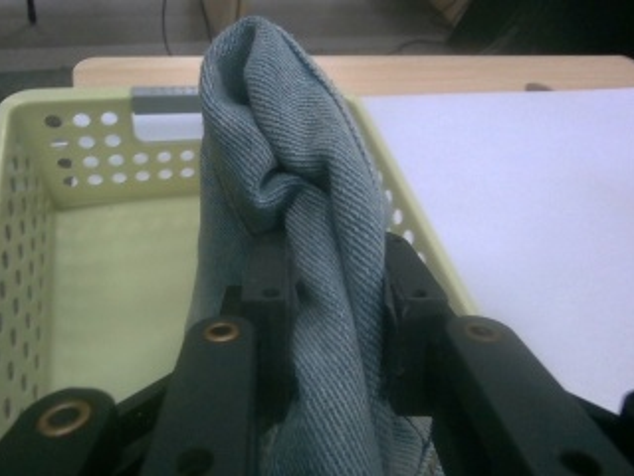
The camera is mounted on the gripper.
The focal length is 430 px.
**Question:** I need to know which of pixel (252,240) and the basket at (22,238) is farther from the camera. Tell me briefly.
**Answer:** The basket at (22,238), by depth.

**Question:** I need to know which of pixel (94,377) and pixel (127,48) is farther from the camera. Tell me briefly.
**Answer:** Pixel (127,48), by depth.

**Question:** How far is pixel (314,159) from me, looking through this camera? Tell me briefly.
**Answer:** Somewhere near 9.1 centimetres.

